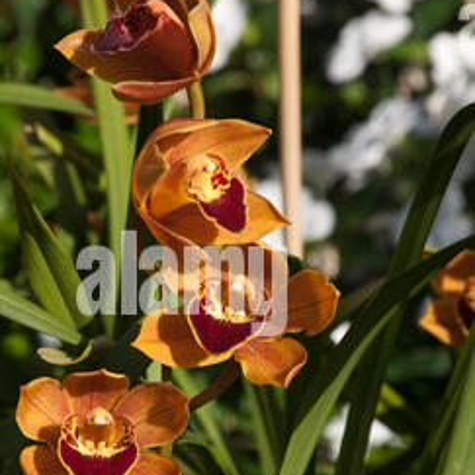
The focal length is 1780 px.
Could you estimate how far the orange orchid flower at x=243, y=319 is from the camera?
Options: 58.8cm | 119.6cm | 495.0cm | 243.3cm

58.8cm

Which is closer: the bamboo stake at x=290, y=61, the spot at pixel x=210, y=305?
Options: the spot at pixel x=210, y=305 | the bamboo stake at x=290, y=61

the spot at pixel x=210, y=305

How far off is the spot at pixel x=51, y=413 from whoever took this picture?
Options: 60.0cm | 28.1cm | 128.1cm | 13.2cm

60.0cm

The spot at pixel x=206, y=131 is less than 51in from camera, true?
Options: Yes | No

Yes

